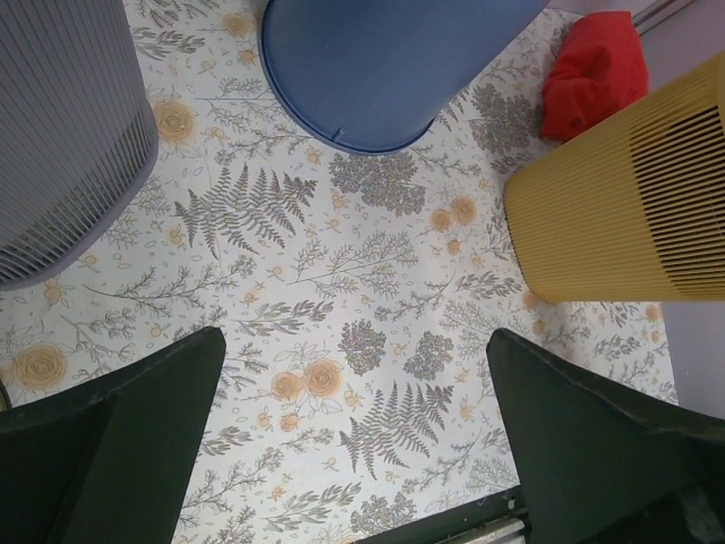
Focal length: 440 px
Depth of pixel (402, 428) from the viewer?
52 centimetres
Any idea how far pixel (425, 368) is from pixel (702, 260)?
30 centimetres
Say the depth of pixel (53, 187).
30 centimetres
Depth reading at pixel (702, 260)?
40 centimetres
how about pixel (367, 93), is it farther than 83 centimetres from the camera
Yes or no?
no
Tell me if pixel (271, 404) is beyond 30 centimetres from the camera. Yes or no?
yes
